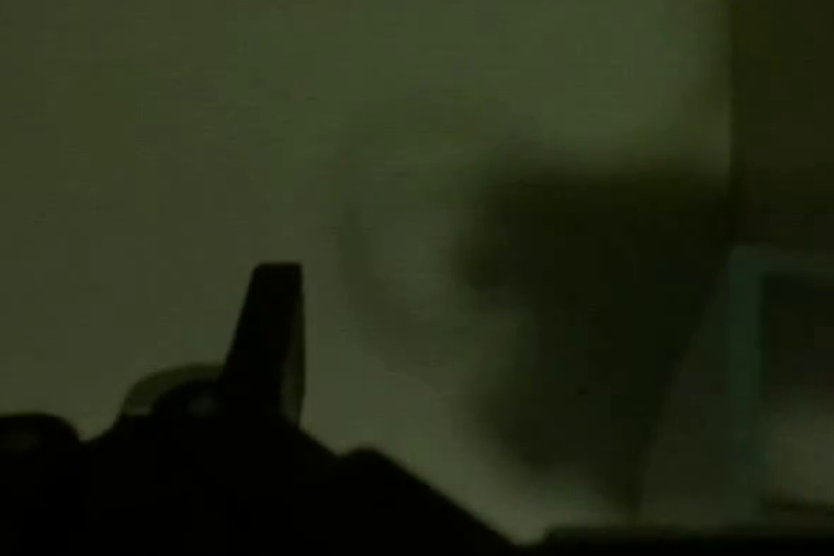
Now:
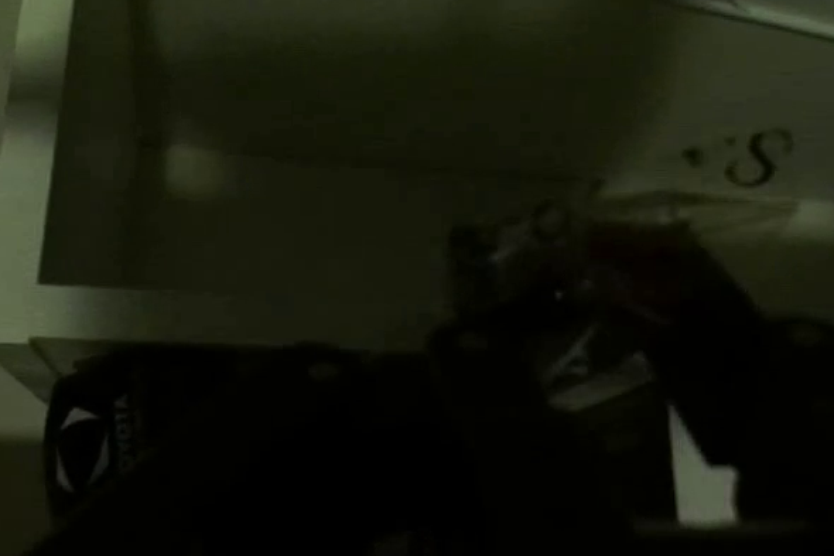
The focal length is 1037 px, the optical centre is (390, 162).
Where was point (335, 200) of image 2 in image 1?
out of view
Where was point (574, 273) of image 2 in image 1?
moved
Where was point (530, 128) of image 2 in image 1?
out of view
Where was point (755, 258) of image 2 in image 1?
out of view
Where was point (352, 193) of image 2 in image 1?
out of view
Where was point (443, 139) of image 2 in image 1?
out of view
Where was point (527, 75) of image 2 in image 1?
out of view
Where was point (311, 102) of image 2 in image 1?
out of view
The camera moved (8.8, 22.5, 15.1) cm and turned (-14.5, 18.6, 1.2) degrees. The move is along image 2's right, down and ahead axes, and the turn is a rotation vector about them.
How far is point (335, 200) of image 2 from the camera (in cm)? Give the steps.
Match in image 1: out of view, so can't triangulate
Depth by eye ≈ 67.8 cm
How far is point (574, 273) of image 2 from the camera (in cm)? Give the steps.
Match in image 1: it moved, so can't triangulate
Depth by eye ≈ 15.3 cm
